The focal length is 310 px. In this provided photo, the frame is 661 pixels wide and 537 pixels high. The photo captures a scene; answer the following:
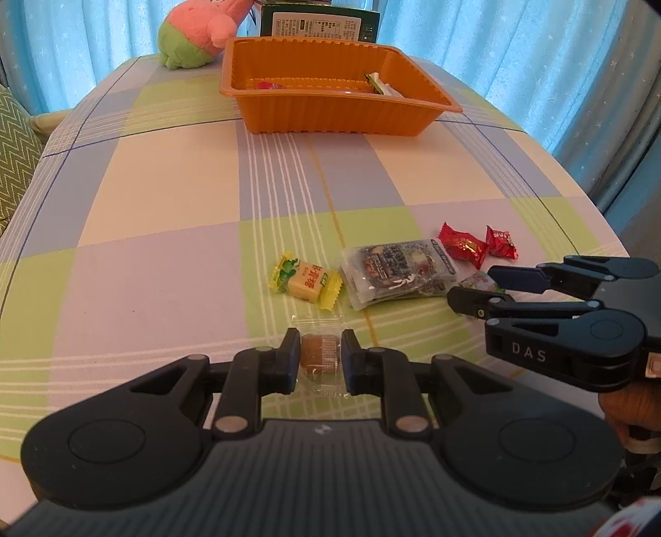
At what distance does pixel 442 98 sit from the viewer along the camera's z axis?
325 millimetres

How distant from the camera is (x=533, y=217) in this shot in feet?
0.981

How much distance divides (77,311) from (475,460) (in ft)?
0.777

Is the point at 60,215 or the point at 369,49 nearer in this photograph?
the point at 60,215

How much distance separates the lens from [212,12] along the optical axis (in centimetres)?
38.2

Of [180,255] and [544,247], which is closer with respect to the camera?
[180,255]

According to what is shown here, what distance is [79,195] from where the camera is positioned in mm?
231

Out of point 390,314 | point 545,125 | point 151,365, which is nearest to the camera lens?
point 151,365

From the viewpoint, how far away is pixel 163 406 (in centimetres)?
6.1

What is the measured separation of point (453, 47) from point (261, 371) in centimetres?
96.7

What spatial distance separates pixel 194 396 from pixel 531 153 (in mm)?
557

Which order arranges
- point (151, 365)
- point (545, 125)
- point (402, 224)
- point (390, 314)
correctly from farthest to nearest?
point (545, 125), point (402, 224), point (390, 314), point (151, 365)

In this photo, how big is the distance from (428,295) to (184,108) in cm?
36.6

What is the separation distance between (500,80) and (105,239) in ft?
3.538

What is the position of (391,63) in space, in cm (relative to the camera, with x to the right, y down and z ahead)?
(10.8, -31.2, 40.8)

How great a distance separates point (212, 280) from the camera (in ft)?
0.657

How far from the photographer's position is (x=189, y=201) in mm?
242

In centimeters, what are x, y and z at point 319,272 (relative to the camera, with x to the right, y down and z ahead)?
(-0.2, 0.8, 20.1)

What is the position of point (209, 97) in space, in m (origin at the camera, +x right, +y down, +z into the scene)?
(-0.156, -0.225, 0.363)

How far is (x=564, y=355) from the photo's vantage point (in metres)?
0.097

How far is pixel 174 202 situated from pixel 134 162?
89 millimetres

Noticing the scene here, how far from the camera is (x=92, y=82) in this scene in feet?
2.388
